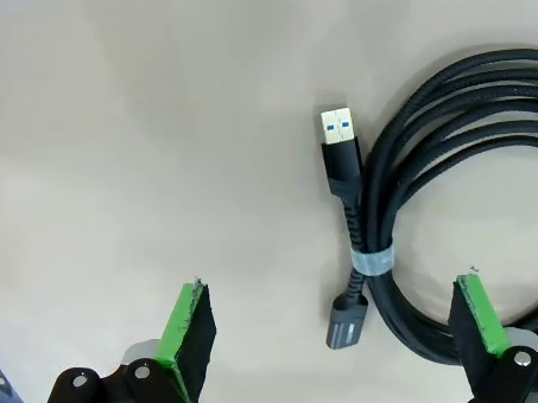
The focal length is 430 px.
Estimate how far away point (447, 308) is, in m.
0.209
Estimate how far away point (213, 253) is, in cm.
19.9
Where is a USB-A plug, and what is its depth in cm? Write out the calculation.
Location: (336, 133)
Edges: (332, 110), (351, 204)
Apparent size = √((351 − 332)² + (204 − 110)²) = 96 px
Physical size ≈ 3.8 cm
Depth = focal length × physical size / apparent size = 430 × 3.8 / 96 = 17.0 cm
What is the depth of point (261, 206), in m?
0.187
